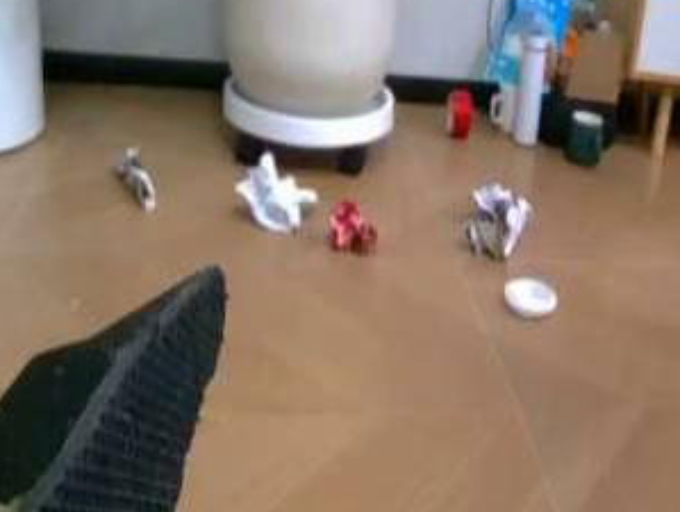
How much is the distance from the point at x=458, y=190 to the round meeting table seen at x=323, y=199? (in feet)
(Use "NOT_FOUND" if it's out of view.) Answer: NOT_FOUND
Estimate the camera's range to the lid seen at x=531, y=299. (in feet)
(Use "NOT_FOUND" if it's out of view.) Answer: 4.0
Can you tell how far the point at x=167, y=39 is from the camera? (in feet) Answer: 6.7
